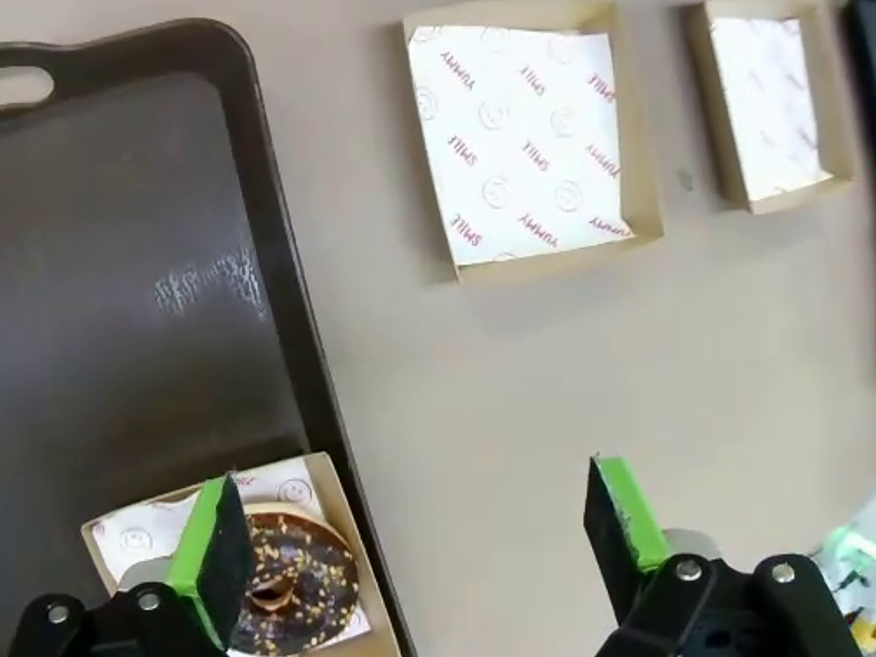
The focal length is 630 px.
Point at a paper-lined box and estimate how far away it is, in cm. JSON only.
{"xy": [528, 101], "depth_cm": 34.8}
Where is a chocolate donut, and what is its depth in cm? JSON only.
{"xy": [300, 602], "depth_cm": 29.2}
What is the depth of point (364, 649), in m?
0.316
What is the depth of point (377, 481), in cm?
34.0
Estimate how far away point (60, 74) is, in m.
0.257
